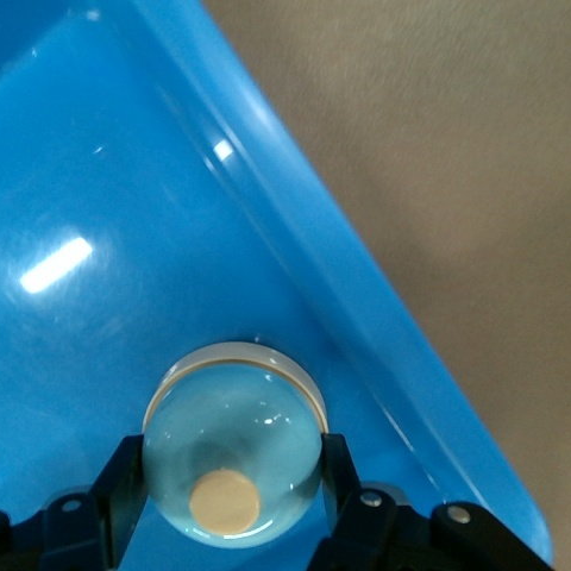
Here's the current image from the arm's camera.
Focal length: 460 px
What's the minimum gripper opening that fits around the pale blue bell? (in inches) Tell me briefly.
About 2.1 inches.
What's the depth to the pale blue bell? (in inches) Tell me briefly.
Roughly 5.2 inches from the viewpoint.
